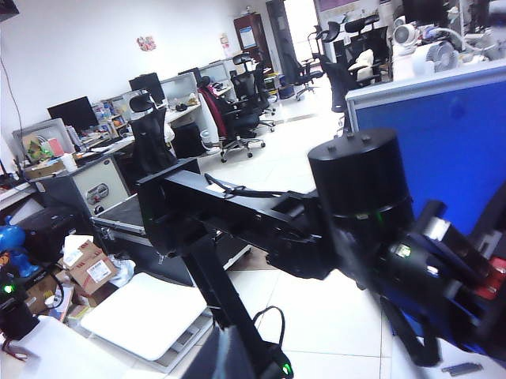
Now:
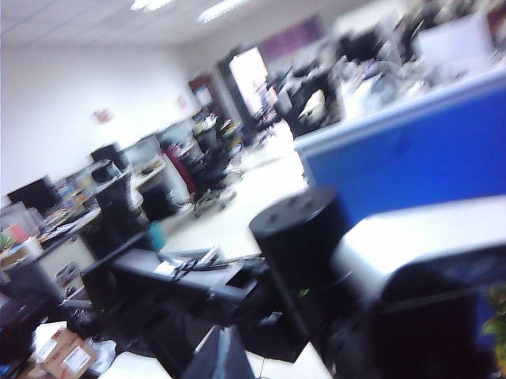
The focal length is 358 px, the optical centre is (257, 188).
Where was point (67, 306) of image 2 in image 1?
[94, 223]
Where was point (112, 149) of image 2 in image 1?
[150, 81]
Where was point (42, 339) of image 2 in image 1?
[69, 248]
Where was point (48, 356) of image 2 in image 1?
[74, 264]
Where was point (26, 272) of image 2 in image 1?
[60, 185]
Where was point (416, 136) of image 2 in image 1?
[473, 104]
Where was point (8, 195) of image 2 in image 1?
[48, 109]
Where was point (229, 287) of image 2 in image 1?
[274, 211]
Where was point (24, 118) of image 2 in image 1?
[69, 35]
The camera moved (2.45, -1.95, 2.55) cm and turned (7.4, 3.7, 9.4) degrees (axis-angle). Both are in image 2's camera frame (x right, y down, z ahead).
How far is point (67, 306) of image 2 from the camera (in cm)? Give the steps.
Same point in image 1: (94, 223)
Lens distortion: small
Without the rotation = (94, 223) rotated by (-7.4, -3.7, -9.4) degrees = (73, 302)
Parallax in x = 73 − 67 = 6 px, too small to triangulate
Depth ≈ 221.6 cm
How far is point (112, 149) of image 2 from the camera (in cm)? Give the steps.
Same point in image 1: (150, 81)
Lens distortion: small
Without the rotation = (150, 81) rotated by (-7.4, -3.7, -9.4) degrees = (115, 148)
Parallax in x = 115 − 112 = 3 px, too small to triangulate
Depth ≈ 393.7 cm
